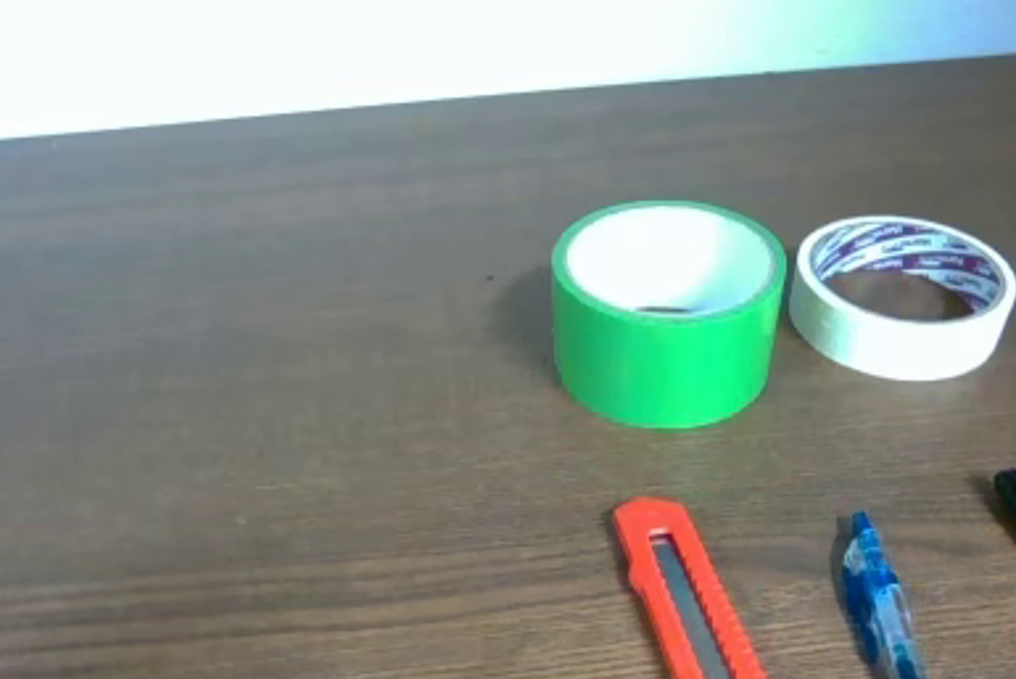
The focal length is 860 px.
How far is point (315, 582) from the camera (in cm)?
28.3
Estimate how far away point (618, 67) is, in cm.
57.5
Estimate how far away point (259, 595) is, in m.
0.280
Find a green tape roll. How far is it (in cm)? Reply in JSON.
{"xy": [663, 265], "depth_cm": 37.5}
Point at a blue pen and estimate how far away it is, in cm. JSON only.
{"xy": [874, 601], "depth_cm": 26.4}
